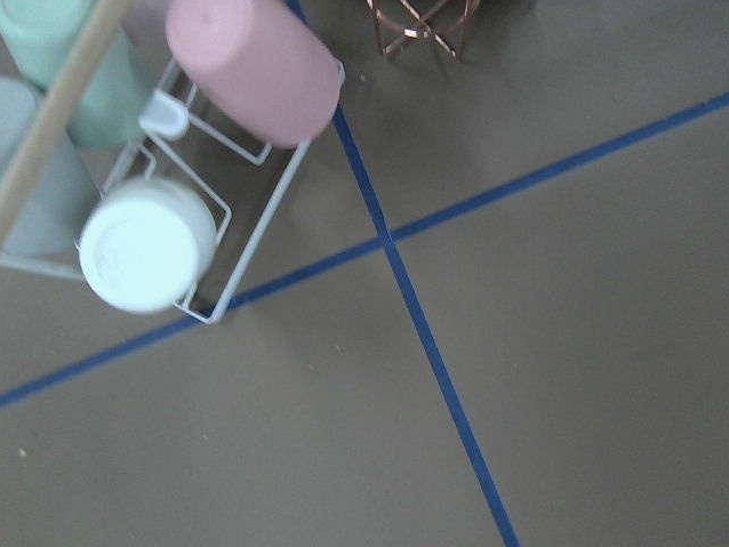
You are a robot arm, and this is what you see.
Report the depth value at the point at (151, 323). (Unit: centimetres)
Answer: 43.3 centimetres
the depth at the point at (309, 276)? (Unit: centimetres)
Answer: 42.6 centimetres
The point at (591, 289) to the point at (309, 276), how far? (Unit: centimetres)
Answer: 21.9 centimetres
Of the point at (107, 216) and the point at (591, 289), which is a longer way from the camera?
Answer: the point at (591, 289)
